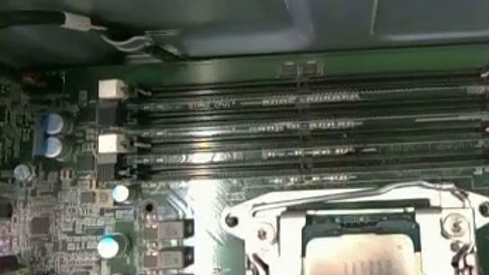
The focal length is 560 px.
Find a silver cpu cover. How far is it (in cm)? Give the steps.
Position in the image: (403, 236)
Edge pixels: (250, 266), (476, 273)
Span in pixels = √((476 − 250)² + (273 − 266)²) = 226 px
Physical span ≈ 8.1 cm
Distance from the camera = focal length × physical span / span in pixels = 560 × 8.1 / 226 = 20.1 cm
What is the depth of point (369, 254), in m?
0.198
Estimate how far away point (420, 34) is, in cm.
20.9
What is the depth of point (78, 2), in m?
0.168
